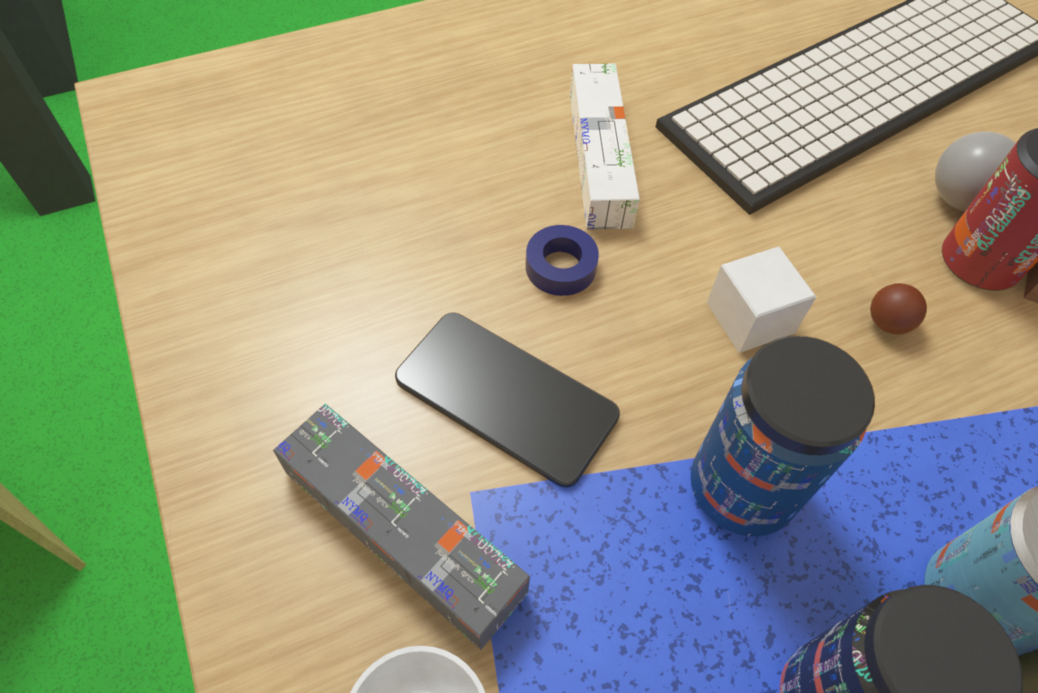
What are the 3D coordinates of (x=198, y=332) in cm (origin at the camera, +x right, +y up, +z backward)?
(-24.8, 1.1, -60.6)

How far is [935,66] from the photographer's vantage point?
0.77 metres

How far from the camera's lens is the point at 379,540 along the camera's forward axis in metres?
0.48

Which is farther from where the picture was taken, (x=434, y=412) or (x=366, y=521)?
(x=434, y=412)

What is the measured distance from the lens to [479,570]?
0.47 m

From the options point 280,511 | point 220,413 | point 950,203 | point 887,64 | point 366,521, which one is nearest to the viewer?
point 366,521

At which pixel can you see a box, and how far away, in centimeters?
[405, 525], 48.7 centimeters

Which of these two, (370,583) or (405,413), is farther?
(405,413)

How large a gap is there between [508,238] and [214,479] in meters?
0.30

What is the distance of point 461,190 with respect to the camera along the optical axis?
69.2 centimetres

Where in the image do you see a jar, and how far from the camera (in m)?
(781, 434), 0.415 m

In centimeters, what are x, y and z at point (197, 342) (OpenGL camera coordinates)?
(-24.7, 0.3, -60.1)

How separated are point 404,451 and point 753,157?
15.92 inches

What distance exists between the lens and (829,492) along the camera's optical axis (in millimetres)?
547

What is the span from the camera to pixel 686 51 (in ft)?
2.63

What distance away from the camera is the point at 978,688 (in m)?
0.35

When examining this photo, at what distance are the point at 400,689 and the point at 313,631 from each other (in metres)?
0.07

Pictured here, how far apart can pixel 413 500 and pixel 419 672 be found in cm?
10.1

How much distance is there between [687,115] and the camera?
72.5 centimetres
